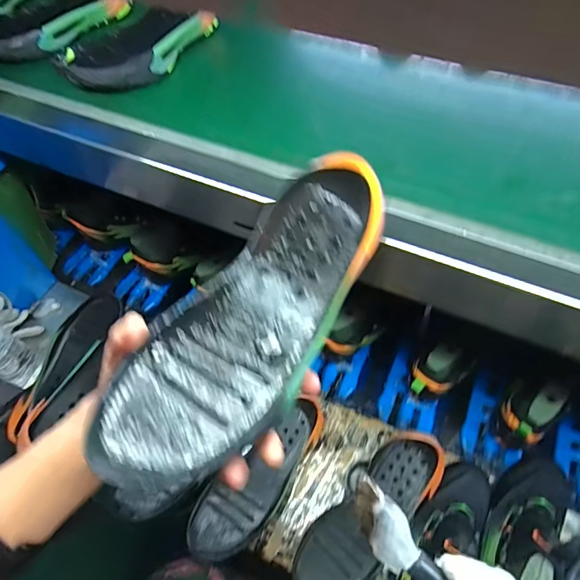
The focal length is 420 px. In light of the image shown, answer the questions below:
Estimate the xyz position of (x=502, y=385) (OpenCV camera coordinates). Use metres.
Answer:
(0.359, 0.162, 0.715)

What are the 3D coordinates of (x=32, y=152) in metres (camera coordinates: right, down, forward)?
(-0.438, -0.234, 0.718)

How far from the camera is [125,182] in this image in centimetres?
82.7

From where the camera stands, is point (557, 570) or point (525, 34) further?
point (525, 34)

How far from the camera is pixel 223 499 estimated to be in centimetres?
58.4

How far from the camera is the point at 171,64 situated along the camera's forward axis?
547 mm

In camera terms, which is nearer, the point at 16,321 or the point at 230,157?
the point at 230,157

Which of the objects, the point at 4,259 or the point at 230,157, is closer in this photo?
the point at 230,157

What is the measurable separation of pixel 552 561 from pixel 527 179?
41.7 cm

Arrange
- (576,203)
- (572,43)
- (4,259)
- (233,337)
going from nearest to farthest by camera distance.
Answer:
(233,337) < (576,203) < (572,43) < (4,259)

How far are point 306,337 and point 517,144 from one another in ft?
1.164

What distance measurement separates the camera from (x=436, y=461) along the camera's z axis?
0.579 meters

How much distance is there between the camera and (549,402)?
59.2cm

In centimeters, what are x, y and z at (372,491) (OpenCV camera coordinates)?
(5.1, 12.4, 26.1)

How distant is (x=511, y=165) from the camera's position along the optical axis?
446 millimetres

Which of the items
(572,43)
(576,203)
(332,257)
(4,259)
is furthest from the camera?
(4,259)

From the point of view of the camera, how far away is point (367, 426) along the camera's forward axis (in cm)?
66.7

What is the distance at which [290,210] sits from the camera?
329 mm

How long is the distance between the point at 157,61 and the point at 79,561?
1.202m

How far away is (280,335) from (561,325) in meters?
0.569

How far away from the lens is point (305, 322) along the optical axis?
0.298 metres

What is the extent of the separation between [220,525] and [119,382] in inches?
16.04

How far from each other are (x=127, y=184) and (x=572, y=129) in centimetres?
72.9
